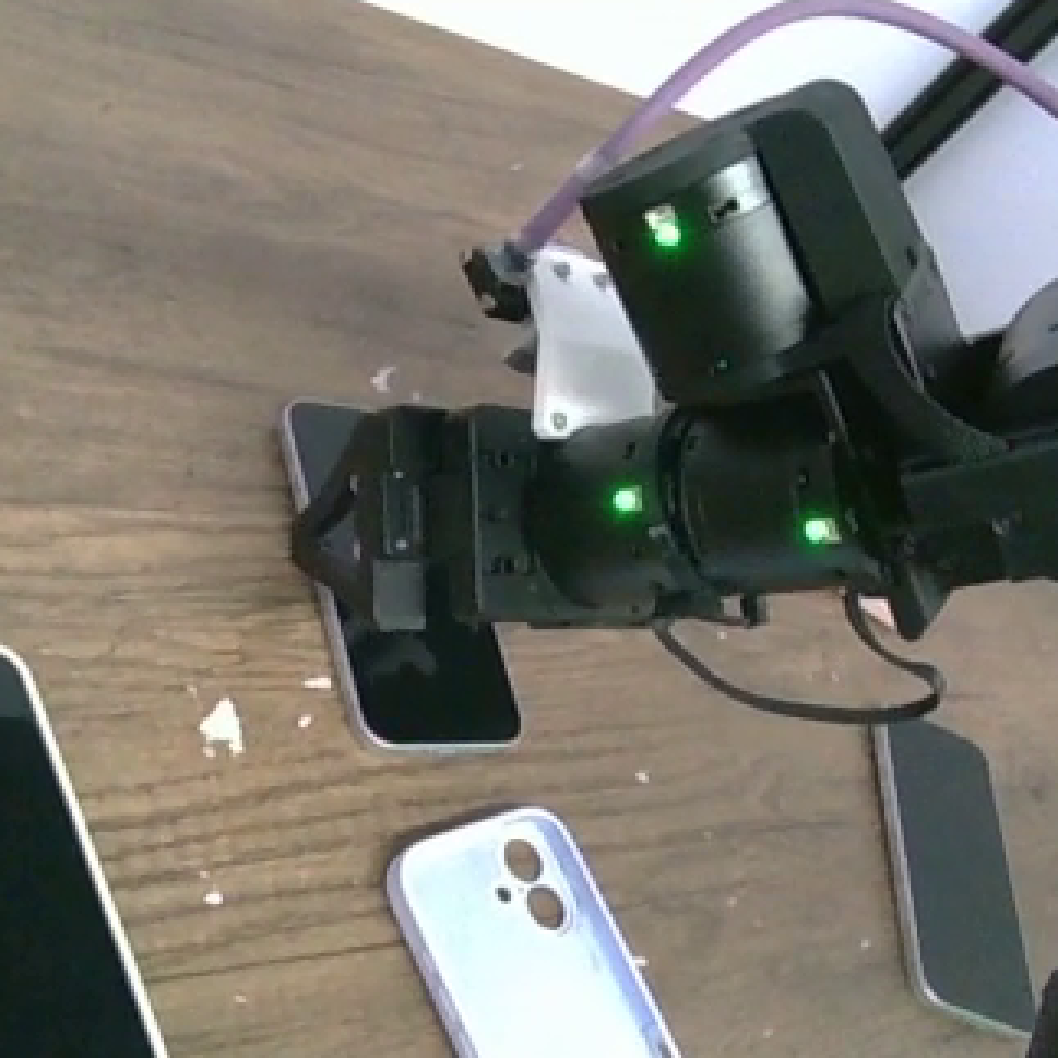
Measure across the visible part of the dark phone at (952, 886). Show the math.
True span ≈ 14.2 cm
Edge pixels: (920, 722), (979, 1024)
Span in the image = √((979 − 920)² + (1024 − 722)²) = 308 px
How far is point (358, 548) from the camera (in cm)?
39.9
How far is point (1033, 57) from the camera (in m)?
0.906
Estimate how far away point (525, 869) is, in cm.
44.6
